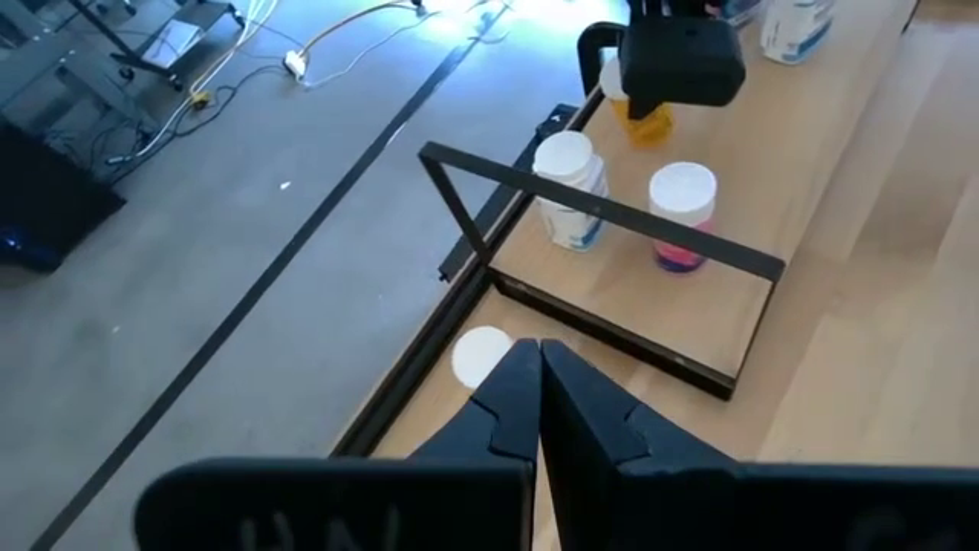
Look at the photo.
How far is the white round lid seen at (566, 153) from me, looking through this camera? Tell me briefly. 13 inches from the camera.
